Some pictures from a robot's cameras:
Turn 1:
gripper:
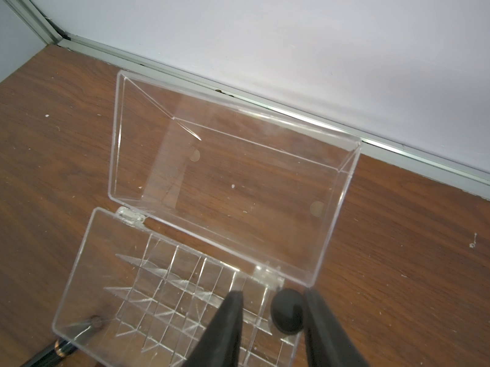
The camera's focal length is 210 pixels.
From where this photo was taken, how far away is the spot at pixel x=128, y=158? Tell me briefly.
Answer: Depth: 33.4 cm.
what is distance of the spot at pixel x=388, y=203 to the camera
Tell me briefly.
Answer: Somewhere near 24.9 cm.
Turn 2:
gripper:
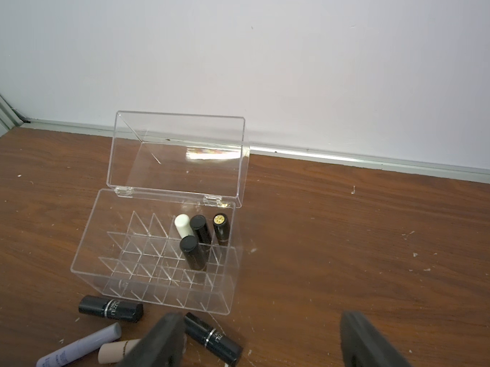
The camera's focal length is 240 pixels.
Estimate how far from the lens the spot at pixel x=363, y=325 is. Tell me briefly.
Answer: Estimated at 8.2 cm.
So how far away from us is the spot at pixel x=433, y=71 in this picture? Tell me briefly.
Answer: Close to 33.4 cm.
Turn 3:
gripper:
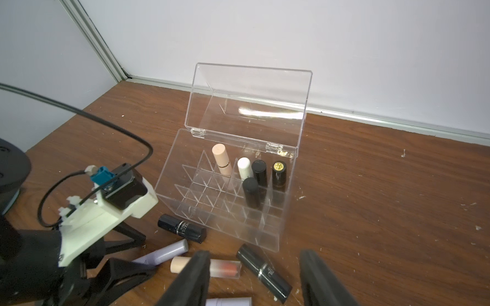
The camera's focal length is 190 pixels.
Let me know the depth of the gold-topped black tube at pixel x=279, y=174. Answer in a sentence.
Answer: It's roughly 25.2 cm from the lens.
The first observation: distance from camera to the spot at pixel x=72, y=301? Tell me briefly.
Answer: Roughly 25.2 cm from the viewpoint.
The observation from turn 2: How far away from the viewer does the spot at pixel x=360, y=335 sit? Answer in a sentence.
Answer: It's roughly 7.8 cm from the lens.
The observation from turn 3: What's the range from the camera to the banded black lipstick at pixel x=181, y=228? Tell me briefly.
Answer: Looks like 28.6 cm.
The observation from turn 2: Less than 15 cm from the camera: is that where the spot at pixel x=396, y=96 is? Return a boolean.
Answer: False
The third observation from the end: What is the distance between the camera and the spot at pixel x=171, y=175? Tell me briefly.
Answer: 31.2 cm or so.
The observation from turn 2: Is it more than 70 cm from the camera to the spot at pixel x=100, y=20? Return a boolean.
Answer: False
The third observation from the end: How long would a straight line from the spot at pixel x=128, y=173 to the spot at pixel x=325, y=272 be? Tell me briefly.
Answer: Best guess: 30.1 cm.
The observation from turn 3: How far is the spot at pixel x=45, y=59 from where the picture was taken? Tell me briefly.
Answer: Close to 48.9 cm.
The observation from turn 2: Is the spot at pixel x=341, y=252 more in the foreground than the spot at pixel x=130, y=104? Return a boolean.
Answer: True
